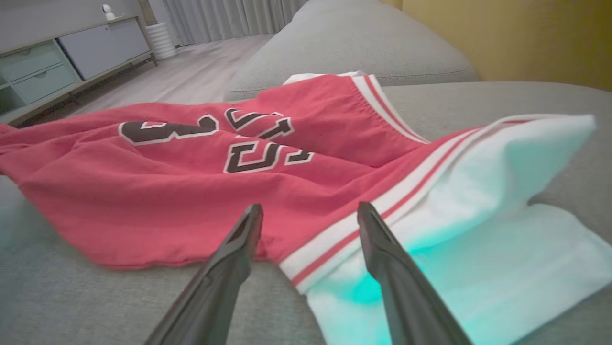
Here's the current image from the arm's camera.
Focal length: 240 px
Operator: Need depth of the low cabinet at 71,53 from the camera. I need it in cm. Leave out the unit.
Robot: 167.2
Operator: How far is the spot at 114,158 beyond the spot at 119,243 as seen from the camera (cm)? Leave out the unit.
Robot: 2.2
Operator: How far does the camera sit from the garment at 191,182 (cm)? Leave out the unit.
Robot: 14.2
